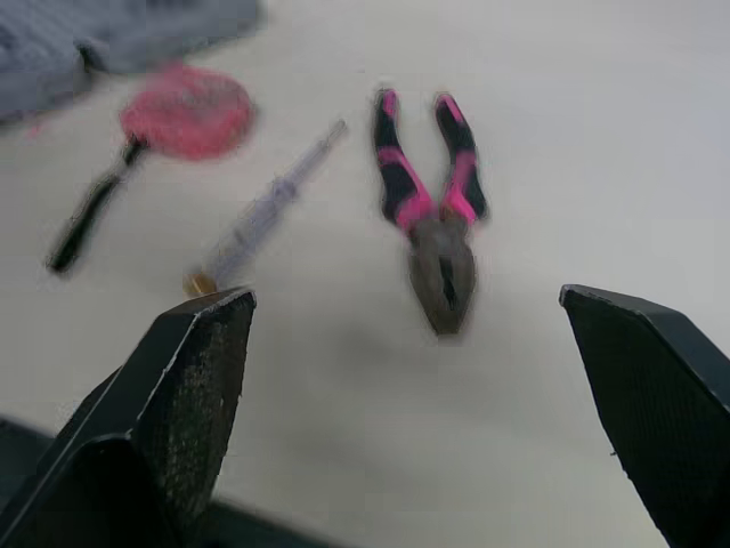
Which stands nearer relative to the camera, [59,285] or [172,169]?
[59,285]

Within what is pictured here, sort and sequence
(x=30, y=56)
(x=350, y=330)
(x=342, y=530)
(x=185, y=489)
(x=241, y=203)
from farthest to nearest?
(x=30, y=56) > (x=241, y=203) > (x=350, y=330) > (x=342, y=530) > (x=185, y=489)

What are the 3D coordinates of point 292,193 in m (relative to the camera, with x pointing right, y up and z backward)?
(-0.035, 0.038, -0.215)

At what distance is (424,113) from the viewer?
264mm

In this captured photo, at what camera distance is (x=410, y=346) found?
168mm

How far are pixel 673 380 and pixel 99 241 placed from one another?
201 millimetres

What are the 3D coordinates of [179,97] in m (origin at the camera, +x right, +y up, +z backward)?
(-0.097, 0.092, -0.235)

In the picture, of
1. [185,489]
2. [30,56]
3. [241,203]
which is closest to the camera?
[185,489]

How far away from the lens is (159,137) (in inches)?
8.75

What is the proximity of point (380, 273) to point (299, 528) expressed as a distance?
101 millimetres

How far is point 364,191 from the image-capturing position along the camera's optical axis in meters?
0.221

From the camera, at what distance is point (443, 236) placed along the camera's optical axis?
19.5cm

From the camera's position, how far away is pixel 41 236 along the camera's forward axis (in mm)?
186

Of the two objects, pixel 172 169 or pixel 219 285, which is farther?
pixel 172 169

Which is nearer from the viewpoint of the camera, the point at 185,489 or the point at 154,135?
the point at 185,489

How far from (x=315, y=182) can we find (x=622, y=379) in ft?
0.564

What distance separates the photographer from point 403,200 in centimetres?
20.6

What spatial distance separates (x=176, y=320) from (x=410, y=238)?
14.2cm

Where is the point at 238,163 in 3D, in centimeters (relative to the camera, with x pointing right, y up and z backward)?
(-6.3, 5.5, -22.7)

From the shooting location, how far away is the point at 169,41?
278 mm

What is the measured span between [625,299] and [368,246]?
0.127 meters

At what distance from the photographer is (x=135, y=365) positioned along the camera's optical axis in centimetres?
6.2

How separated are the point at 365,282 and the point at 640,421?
124 mm
